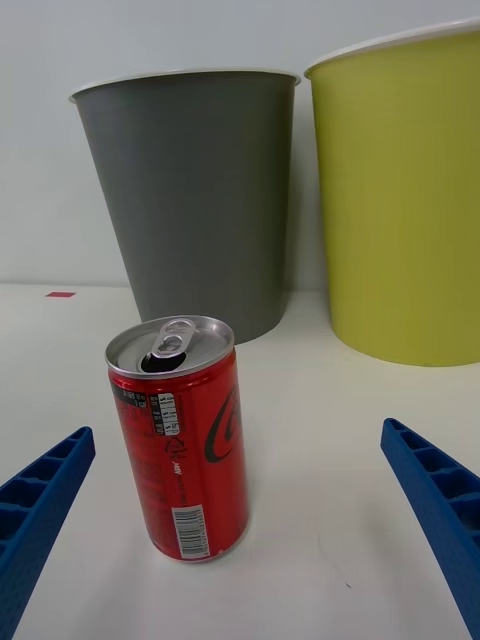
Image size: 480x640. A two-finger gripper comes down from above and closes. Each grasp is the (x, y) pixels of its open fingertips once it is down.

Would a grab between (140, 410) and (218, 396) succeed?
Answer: No

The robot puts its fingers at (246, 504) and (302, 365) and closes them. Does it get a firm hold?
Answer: No

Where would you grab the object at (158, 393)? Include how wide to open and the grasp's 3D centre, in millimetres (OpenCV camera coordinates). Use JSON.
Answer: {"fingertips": [[92, 419], [262, 388]], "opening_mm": 73, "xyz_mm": [-24, 35, 169]}

